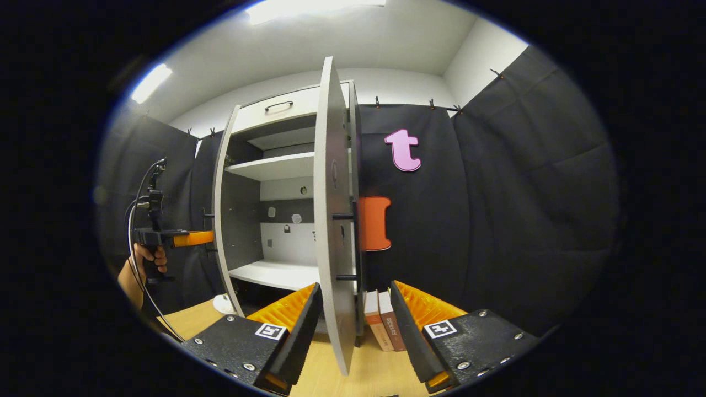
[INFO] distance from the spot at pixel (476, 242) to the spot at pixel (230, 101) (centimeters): 288.8
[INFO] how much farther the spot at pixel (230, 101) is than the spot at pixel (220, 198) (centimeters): 91.8
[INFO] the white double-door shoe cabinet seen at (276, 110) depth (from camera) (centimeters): 51.8
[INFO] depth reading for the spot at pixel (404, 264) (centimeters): 87.5
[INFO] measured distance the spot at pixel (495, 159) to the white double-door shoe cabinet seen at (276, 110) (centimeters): 102.5
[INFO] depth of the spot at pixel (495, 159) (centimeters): 66.6
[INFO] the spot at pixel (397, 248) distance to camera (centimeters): 89.1
